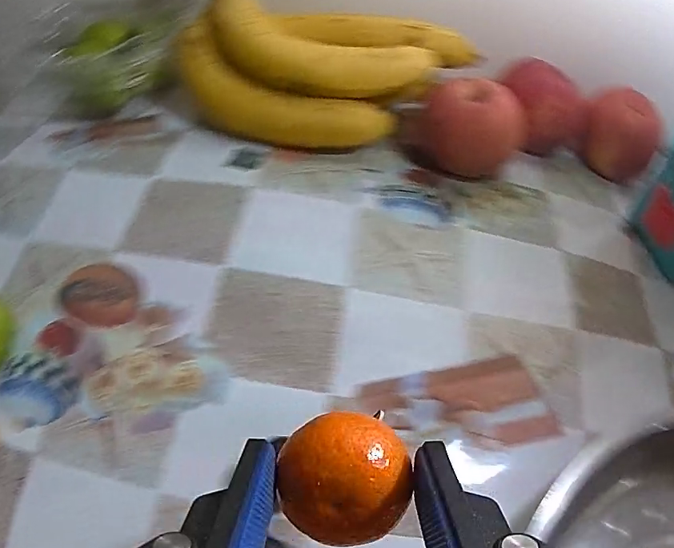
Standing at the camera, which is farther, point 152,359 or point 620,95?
point 620,95

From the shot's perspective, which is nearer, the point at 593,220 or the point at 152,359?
the point at 152,359

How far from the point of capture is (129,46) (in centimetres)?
33.4

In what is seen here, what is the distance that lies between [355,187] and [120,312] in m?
0.160

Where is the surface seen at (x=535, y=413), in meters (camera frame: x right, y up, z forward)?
(0.100, -0.068, 0.224)

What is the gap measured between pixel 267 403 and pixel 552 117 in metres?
0.286

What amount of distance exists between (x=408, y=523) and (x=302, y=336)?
0.102 metres

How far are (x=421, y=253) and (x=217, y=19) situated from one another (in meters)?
0.217

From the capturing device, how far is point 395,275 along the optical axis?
0.268m

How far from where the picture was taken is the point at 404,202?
0.997 ft

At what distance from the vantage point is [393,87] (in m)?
0.310

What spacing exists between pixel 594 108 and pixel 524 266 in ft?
0.562

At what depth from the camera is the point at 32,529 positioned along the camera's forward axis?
16.4cm

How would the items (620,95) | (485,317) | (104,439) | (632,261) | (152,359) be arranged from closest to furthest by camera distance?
(104,439) → (152,359) → (485,317) → (632,261) → (620,95)

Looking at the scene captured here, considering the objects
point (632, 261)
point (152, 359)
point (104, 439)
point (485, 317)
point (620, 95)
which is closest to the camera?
point (104, 439)

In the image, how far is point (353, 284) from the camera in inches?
10.27

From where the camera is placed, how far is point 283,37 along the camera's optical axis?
302mm

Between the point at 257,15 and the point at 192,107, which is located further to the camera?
the point at 192,107

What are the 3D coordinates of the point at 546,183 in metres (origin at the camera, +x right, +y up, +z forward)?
(0.156, 0.070, 0.342)

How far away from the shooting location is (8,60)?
34.4cm

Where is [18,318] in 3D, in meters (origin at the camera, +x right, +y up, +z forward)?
(-0.175, -0.020, 0.229)

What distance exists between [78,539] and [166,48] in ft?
1.046

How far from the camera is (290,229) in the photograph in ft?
0.917
